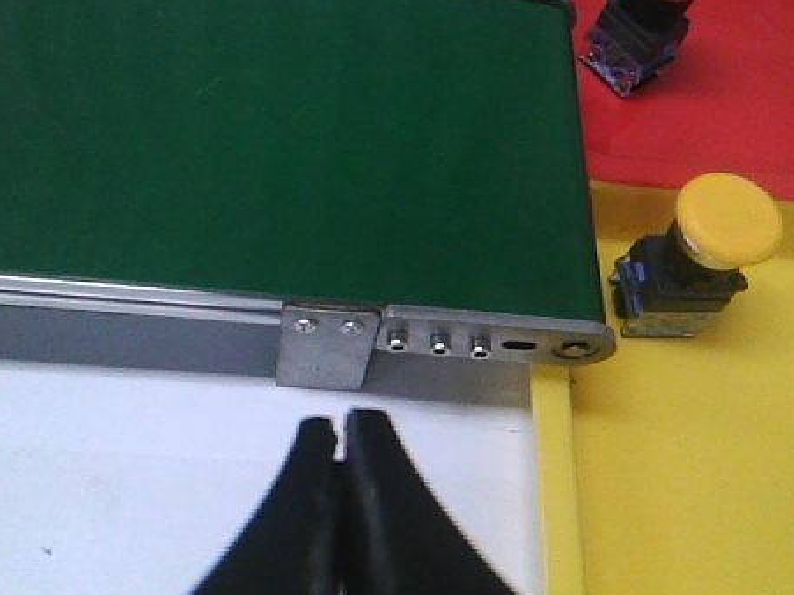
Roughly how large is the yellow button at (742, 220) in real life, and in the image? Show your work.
Physical span ≈ 3.6 cm
Edge pixels: (676, 220), (780, 220)
Span in the image = 780 - 676 = 104 px
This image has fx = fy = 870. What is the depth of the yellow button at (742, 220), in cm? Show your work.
Depth = focal length × physical span / span in the image = 870 × 3.6 / 104 = 30.1 cm
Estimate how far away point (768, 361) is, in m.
0.37
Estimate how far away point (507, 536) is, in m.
0.32
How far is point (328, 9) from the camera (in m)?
0.35
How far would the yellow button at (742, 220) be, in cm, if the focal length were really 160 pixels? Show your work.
Depth = focal length × physical span / span in the image = 160 × 3.6 / 104 = 5.5 cm
